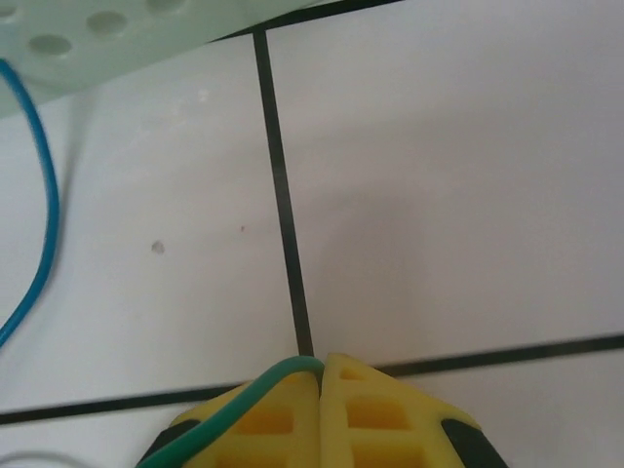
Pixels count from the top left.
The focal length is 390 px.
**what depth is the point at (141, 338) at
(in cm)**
Close to 10.6 centimetres.

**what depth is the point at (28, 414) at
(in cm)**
Close to 10.8 centimetres.

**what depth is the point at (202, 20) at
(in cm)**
Close to 9.7 centimetres.

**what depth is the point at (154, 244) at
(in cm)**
Close to 10.8 centimetres.

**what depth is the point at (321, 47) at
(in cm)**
Close to 10.6 centimetres.

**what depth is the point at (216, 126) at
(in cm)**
Close to 10.8 centimetres.

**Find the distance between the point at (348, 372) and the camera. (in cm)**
Roughly 8.2 centimetres from the viewpoint.

